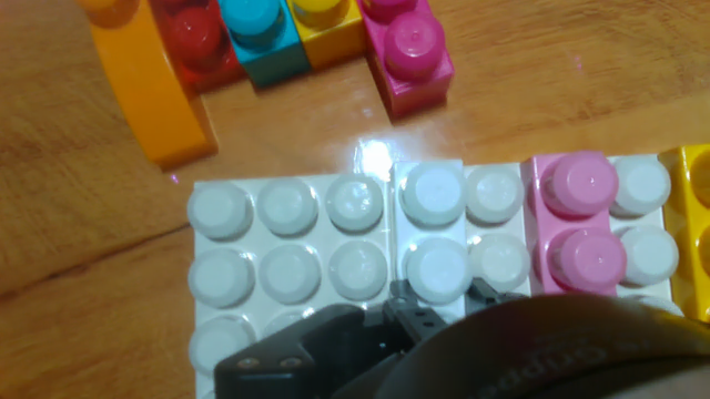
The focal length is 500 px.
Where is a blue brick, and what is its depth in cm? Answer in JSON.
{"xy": [270, 51], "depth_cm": 24.2}
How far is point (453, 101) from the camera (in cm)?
26.9
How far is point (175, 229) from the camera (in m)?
0.266
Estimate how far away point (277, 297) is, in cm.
20.1
